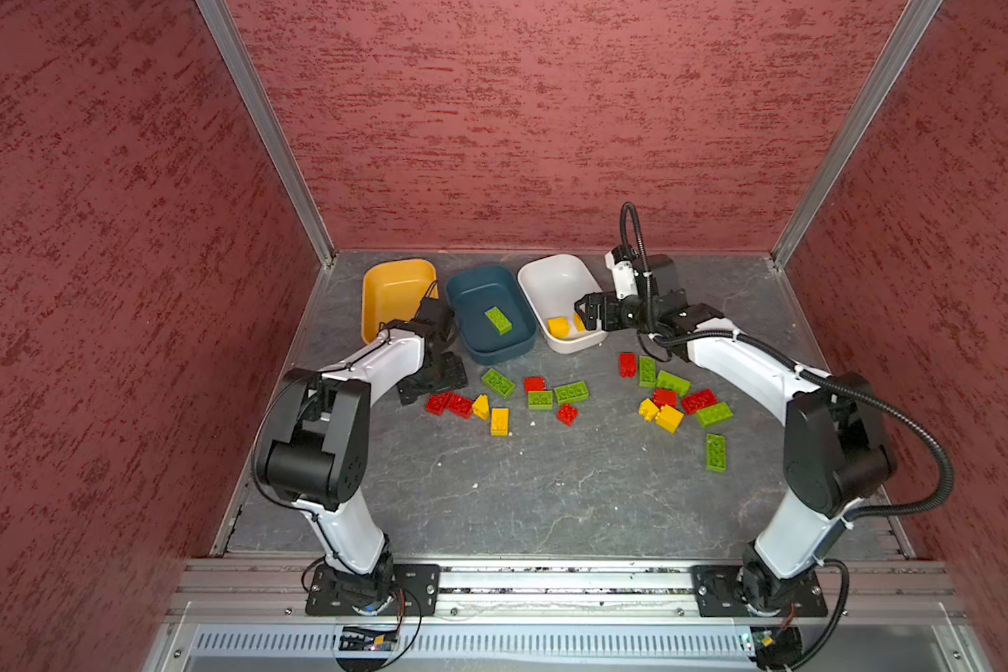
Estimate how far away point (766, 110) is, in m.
0.97
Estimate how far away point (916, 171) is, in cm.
84.1
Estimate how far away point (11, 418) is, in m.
0.51
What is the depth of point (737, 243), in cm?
125.9
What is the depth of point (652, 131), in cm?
99.9
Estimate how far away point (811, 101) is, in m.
0.95
